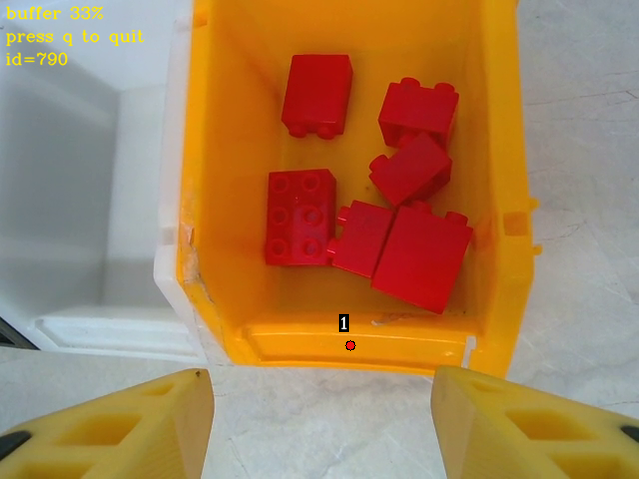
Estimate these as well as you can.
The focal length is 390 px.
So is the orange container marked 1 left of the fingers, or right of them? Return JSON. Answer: {"estimate": "right"}
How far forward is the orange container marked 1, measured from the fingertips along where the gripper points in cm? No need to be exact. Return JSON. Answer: {"estimate_cm": 6}
